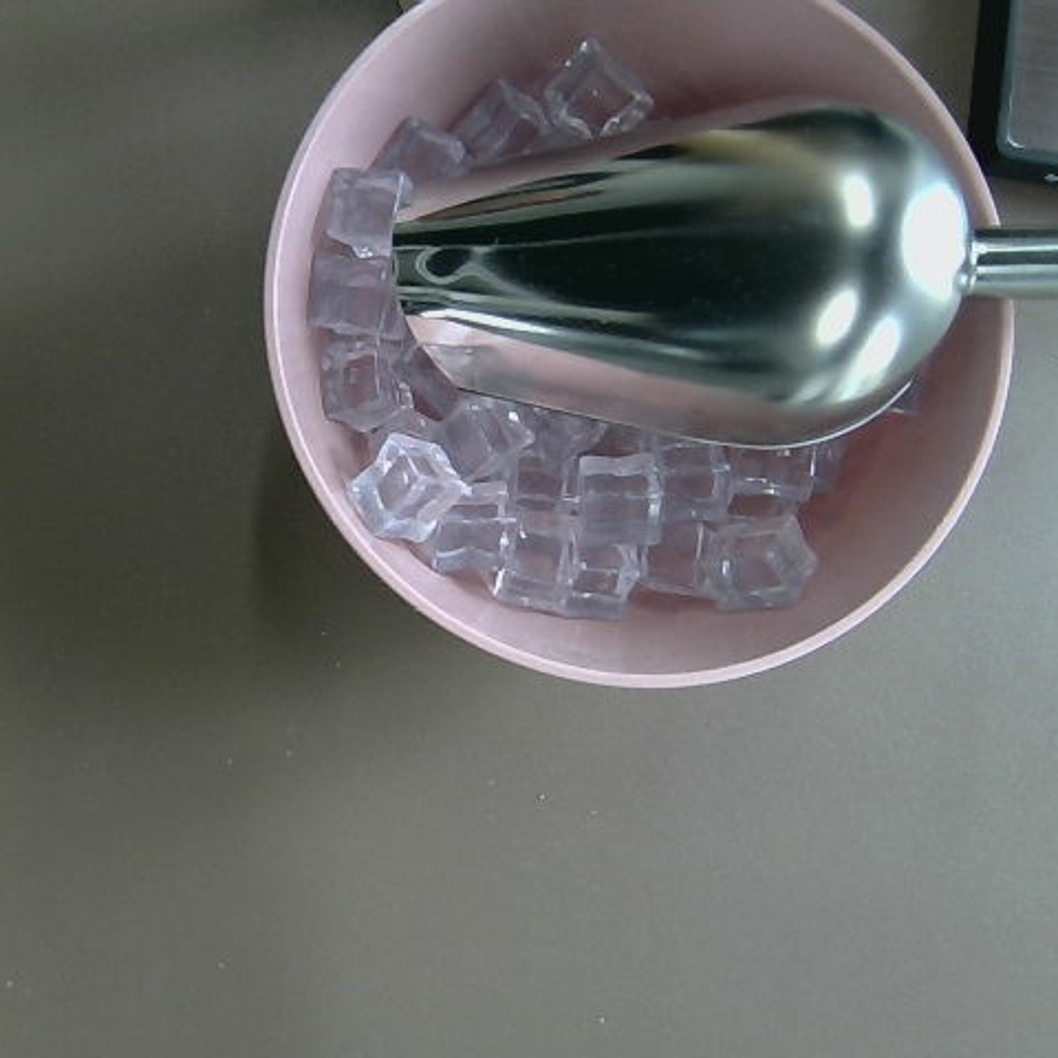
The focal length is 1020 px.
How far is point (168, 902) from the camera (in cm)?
34.2
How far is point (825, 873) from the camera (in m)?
0.354
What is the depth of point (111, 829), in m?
0.342
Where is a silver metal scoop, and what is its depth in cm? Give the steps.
Position in the image: (746, 281)
Edge pixels: (418, 337), (1041, 229)
Size in the image = sqrt((1041 - 418)^2 + (337 - 229)^2) = 632 px
Actual size ≈ 16.1 cm
Distance from the camera = focal length * actual size / size in the image = 1020 * 16.1 / 632 = 26.0 cm
